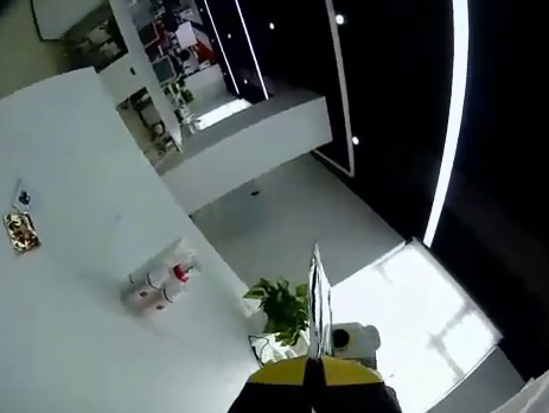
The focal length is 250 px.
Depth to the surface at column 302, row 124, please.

Around 301.9 cm.

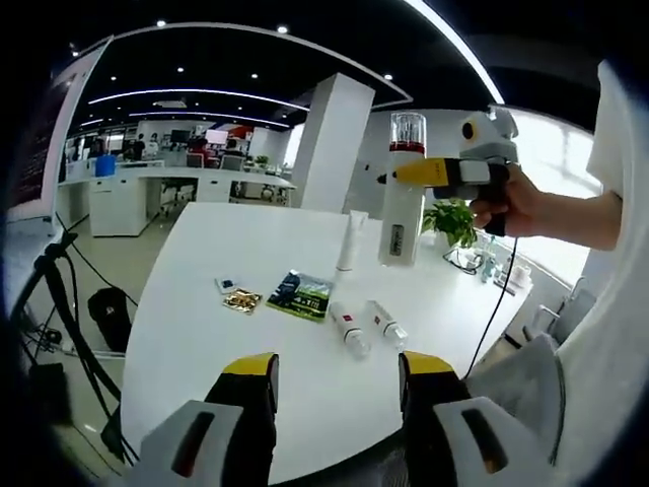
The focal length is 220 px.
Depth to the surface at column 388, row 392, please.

Around 26.7 cm.

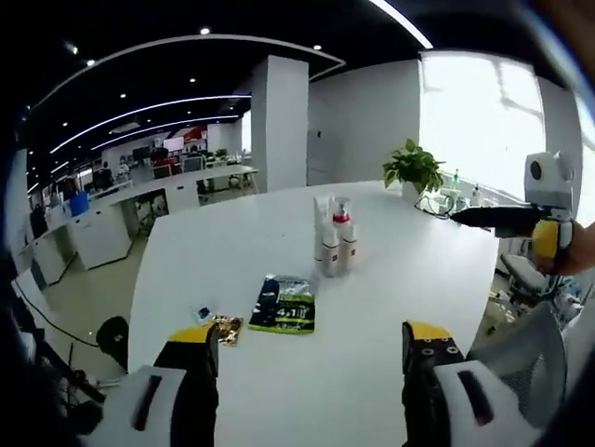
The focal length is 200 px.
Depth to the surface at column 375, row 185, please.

Around 141.9 cm.

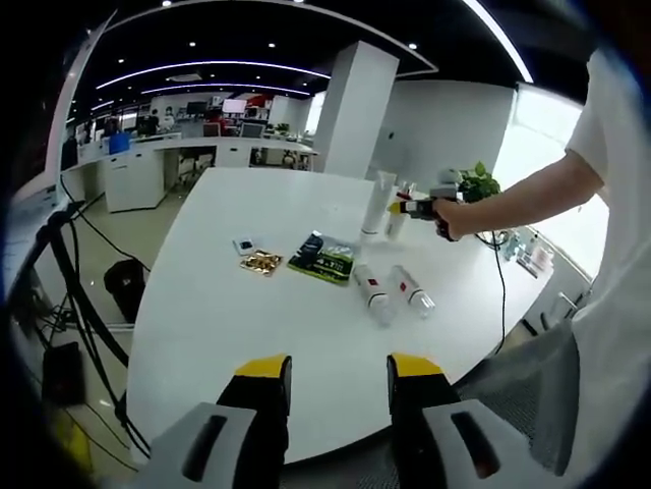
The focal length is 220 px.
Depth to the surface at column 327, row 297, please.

Around 34.2 cm.

